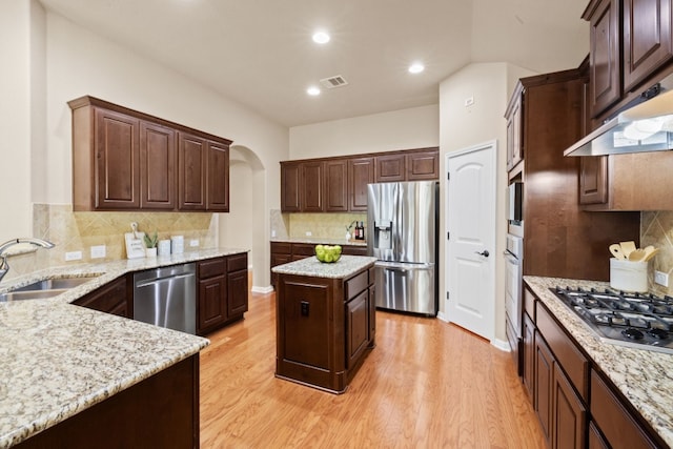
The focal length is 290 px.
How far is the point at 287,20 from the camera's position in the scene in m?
2.62

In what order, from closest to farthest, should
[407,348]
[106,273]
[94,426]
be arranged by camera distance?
[94,426], [106,273], [407,348]

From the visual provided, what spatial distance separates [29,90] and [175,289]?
1963mm

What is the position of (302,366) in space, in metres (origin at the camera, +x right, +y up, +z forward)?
(-0.28, -1.16, 2.38)

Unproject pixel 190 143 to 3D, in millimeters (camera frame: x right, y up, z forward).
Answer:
(-1676, 932, 3355)

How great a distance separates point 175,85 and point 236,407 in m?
3.53

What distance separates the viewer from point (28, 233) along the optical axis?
2.28 meters

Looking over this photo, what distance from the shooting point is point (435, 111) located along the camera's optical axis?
15.2 ft

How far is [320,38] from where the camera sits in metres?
2.89

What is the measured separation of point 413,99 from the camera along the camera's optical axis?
14.6ft

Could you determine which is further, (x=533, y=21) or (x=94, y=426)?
(x=533, y=21)

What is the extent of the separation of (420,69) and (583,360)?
3389 millimetres

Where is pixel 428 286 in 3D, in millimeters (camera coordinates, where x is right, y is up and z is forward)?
(1239, -836, 3928)

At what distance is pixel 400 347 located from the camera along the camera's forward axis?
305 cm

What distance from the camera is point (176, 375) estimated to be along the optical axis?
3.14ft

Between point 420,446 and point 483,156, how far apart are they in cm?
276

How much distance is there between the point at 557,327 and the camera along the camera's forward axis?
1455 millimetres

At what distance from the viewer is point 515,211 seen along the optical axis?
2430mm

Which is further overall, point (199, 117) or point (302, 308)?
point (199, 117)

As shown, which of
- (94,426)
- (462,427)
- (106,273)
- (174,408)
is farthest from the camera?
(106,273)

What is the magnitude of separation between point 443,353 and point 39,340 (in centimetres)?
296

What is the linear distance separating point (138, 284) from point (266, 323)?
1.61 m

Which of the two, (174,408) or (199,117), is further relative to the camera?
(199,117)
